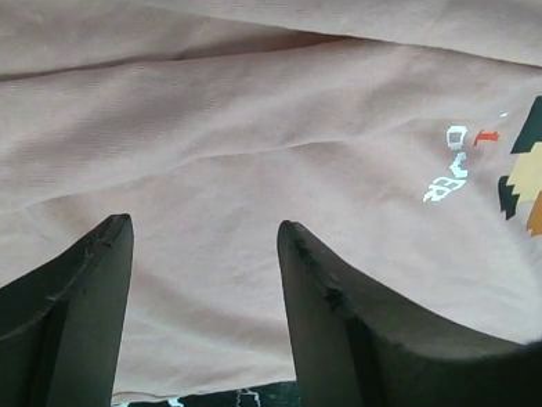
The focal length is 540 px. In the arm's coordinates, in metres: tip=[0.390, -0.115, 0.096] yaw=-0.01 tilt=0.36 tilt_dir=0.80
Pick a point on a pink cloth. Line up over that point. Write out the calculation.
Pink cloth: pixel (11, 62)
Spot straight below the gripper: (165, 119)
Offset right in the image ~ -0.049 m
Offset up in the image ~ 0.024 m
Image right, in the arm's axes = (cos(yaw), sin(yaw)) = (cos(-0.01), sin(-0.01)) = (1.000, -0.010)
Image up, in the arm's axes = (-sin(yaw), cos(yaw)) = (0.010, 1.000)
Move = offset right * image right + offset up * image up = -0.049 * (1.000, -0.010) + 0.024 * (0.010, 1.000) = (-0.049, 0.024) m
Target = tip + move = (0.390, -0.115) + (-0.049, 0.024) = (0.341, -0.091) m
Distance to move = sqrt((-0.049)**2 + 0.024**2) = 0.055 m
Already lined up (within 0.02 m)? 0.055 >= 0.02, so no
